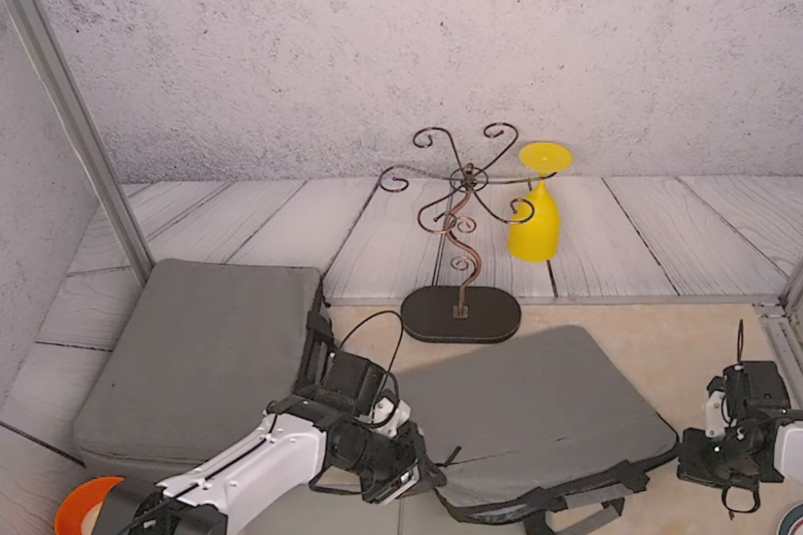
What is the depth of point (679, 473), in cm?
86.5
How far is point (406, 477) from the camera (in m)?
0.813
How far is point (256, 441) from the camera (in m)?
0.600
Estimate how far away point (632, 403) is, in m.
1.062
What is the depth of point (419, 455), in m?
0.782
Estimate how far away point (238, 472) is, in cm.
55.1
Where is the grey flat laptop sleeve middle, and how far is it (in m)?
(183, 374), 1.027 m
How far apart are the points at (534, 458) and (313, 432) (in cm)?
39.7
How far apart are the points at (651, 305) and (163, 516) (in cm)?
96.8
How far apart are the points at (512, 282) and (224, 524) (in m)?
0.857
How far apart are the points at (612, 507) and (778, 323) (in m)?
0.544
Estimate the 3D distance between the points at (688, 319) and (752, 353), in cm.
12.3
